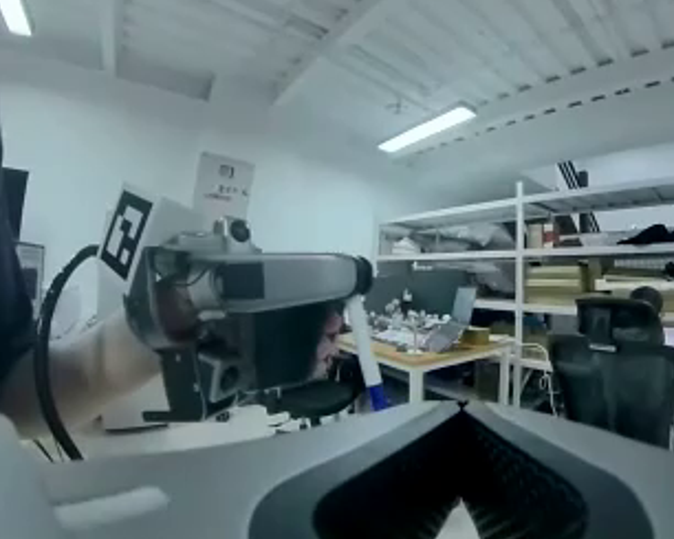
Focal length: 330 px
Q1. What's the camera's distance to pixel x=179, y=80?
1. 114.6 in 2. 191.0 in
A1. 1

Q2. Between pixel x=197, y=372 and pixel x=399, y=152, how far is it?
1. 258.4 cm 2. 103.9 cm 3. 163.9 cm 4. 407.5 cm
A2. 4

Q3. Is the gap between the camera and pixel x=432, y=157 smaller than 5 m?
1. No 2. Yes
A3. 2

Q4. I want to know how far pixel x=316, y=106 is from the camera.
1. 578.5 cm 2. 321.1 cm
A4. 2

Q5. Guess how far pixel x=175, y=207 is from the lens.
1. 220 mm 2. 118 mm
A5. 1

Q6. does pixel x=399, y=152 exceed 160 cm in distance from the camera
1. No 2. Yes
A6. 2

